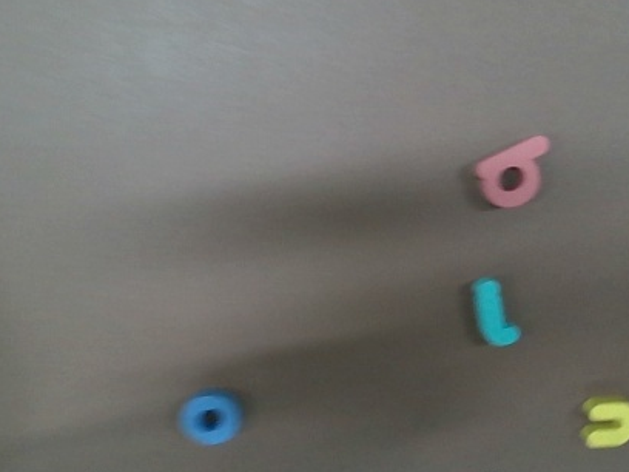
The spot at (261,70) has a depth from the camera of 24.8 cm.
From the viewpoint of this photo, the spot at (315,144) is 25.5 cm away.
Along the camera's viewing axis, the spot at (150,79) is 24.7 cm out.
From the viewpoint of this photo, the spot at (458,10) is 24.8 cm away.
